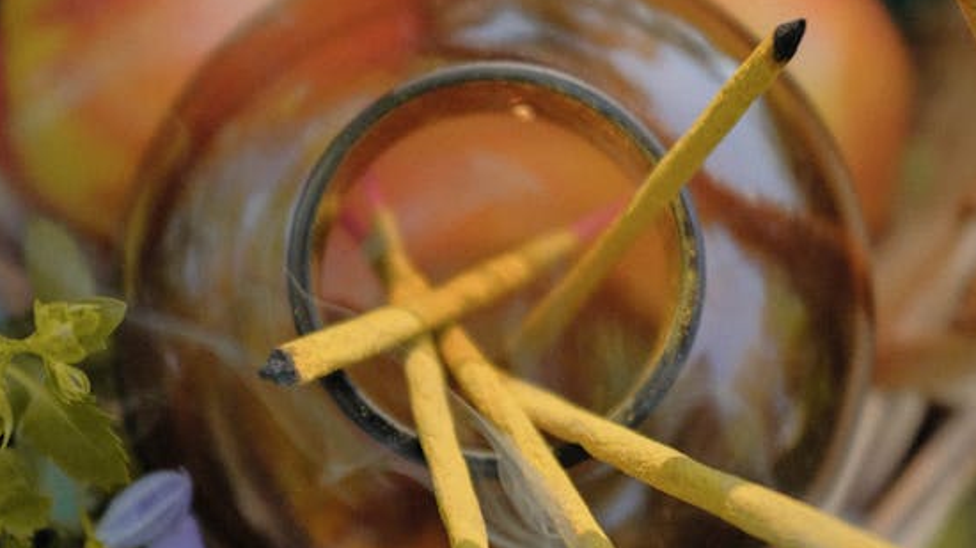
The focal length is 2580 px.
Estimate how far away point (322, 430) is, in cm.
36.8
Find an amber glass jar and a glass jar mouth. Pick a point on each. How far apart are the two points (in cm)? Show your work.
Amber glass jar: at (471, 181), depth ≈ 38.8 cm
Glass jar mouth: at (405, 121), depth ≈ 36.9 cm
Offset in the image plane ≈ 1.2 cm
Depth offset = 38.8 - 36.9 = 1.9 cm
Total distance = sqrt(offset in the image plane^2 + depth offset^2) = sqrt(1.2^2 + 1.9^2) = 2.2 cm
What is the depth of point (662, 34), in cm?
39.1
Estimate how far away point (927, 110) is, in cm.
52.0
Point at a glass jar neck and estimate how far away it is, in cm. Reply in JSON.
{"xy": [487, 208], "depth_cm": 38.9}
